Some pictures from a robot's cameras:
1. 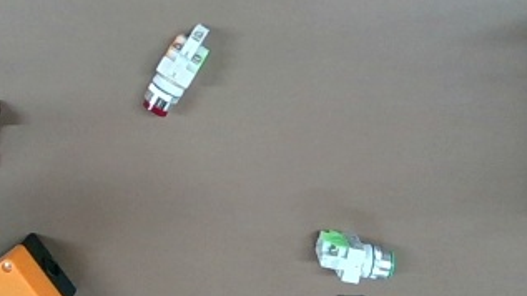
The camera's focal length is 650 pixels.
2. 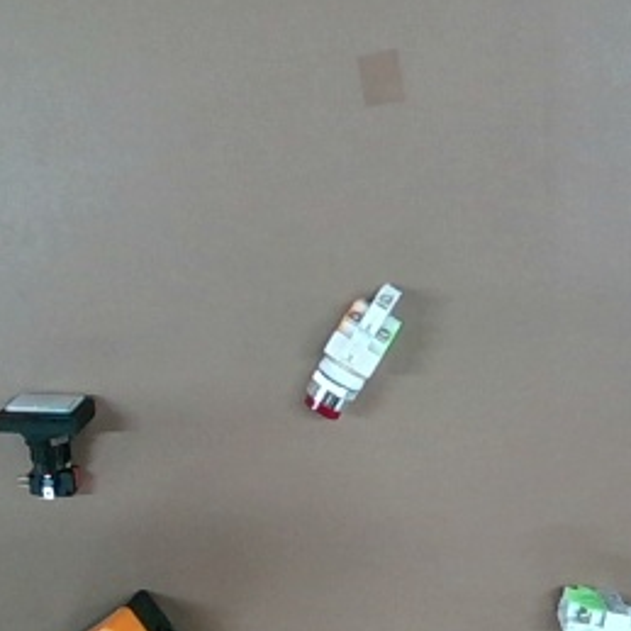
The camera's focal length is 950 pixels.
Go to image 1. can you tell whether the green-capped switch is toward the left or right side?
Right.
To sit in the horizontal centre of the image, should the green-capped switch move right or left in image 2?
Left.
